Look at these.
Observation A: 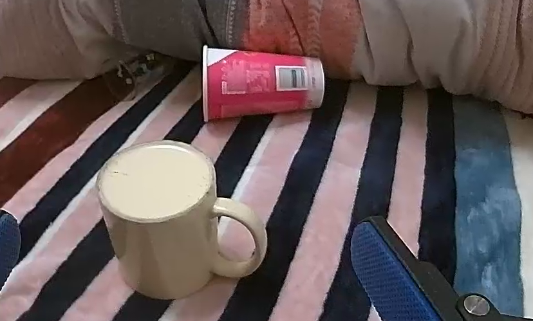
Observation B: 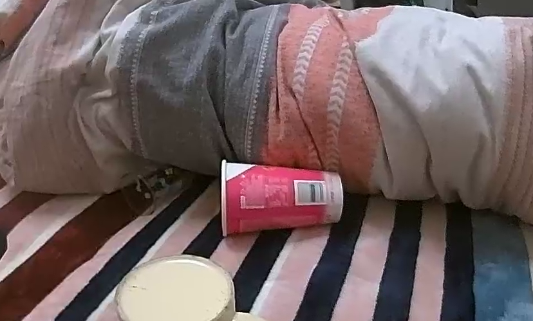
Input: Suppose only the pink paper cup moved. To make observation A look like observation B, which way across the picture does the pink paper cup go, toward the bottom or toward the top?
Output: toward the bottom
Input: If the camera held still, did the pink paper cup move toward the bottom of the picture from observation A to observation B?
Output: yes
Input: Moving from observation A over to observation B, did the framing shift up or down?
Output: up
